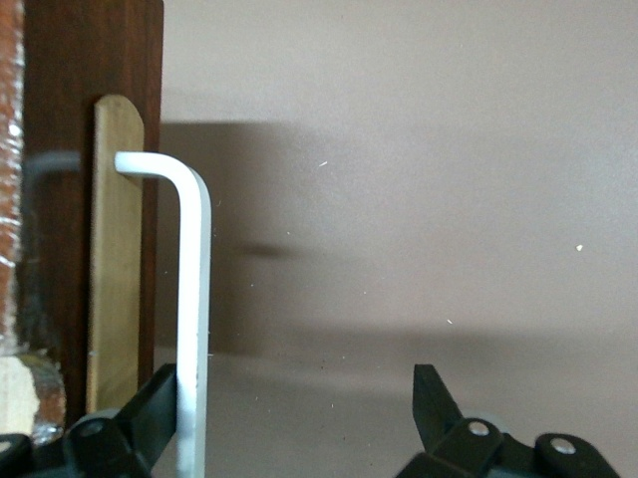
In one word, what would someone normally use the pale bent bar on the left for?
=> Pulling
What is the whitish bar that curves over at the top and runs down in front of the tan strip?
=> It is a handle.
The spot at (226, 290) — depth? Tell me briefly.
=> The camera depth at the spot at (226, 290) is 0.284 m.
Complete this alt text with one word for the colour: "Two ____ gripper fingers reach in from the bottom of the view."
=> Black
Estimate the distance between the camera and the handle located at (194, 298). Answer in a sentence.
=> The distance between the camera and the handle located at (194, 298) comes out to 0.135 m.
